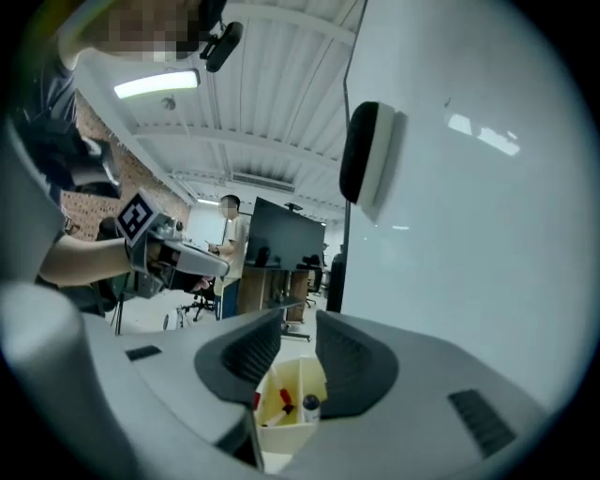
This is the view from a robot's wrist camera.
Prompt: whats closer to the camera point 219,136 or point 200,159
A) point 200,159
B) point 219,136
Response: B

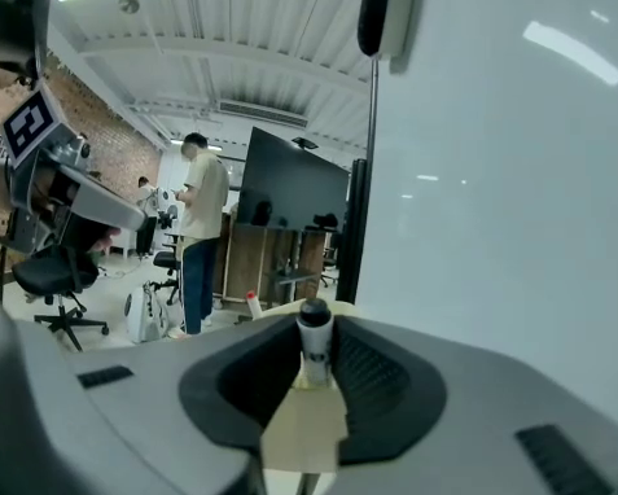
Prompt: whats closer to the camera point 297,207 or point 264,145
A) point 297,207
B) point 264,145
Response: B

